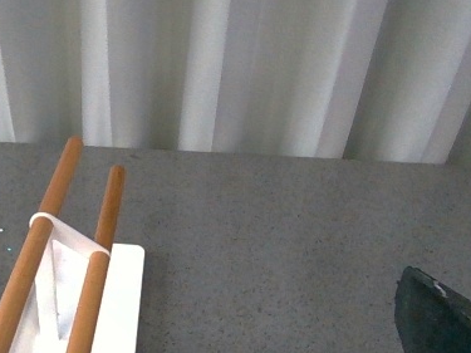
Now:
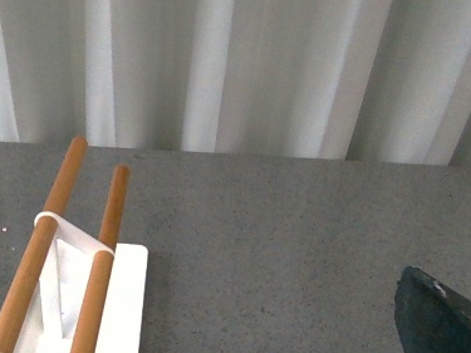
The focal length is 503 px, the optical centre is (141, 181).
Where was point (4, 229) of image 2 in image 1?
[0, 229]
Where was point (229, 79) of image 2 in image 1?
[225, 78]
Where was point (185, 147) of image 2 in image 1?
[182, 146]
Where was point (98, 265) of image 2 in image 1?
[94, 266]
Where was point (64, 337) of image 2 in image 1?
[60, 338]
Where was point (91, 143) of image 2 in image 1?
[87, 143]
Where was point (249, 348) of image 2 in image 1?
[246, 348]
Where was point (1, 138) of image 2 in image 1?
out of view
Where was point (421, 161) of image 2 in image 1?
[418, 159]
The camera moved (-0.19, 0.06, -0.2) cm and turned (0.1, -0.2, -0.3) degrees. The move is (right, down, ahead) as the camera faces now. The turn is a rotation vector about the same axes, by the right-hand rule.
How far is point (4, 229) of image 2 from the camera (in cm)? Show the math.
Match in image 1: (0, 229)
Lens distortion: small
Without the rotation = (0, 229) rotated by (-0.1, 0.2, 0.3) degrees = (2, 229)
Disparity in x = 2 − 4 = -2 px, too small to triangulate
Depth ≈ 56.3 cm
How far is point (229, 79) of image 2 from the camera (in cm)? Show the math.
Match in image 1: (225, 78)
Lens distortion: small
Without the rotation = (225, 78) rotated by (-0.1, 0.2, 0.3) degrees = (227, 79)
Disparity in x = 227 − 229 = -2 px, too small to triangulate
Depth ≈ 66.4 cm
